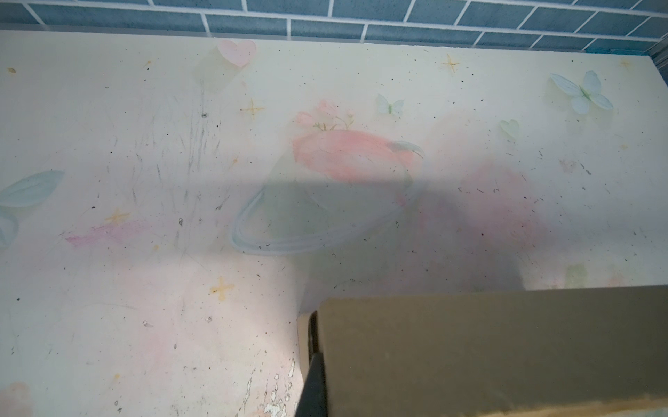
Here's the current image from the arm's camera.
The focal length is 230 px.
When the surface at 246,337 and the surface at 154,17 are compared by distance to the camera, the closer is the surface at 246,337.
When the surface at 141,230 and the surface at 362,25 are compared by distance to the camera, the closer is the surface at 141,230.
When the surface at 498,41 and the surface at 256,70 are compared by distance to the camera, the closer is the surface at 256,70.
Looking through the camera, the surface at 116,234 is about 25.4 cm away.
